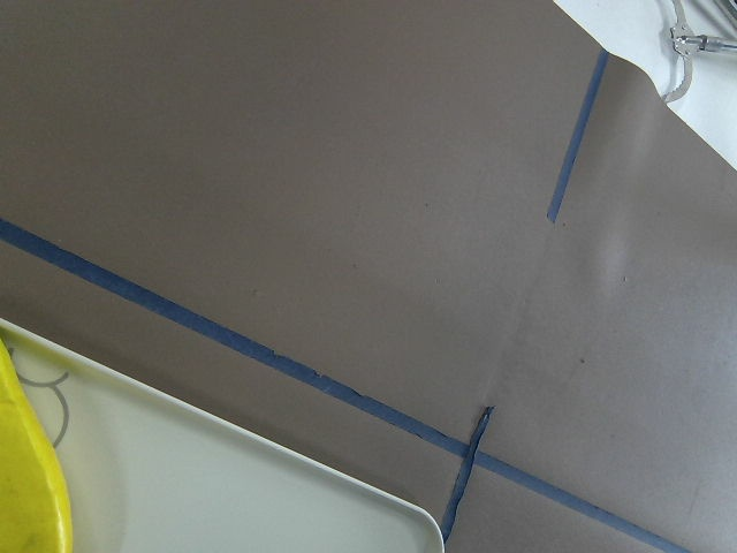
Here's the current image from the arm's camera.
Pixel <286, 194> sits 14 in from the camera.
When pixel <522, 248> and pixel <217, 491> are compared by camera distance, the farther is pixel <522, 248>.
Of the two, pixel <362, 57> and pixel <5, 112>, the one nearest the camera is pixel <5, 112>.
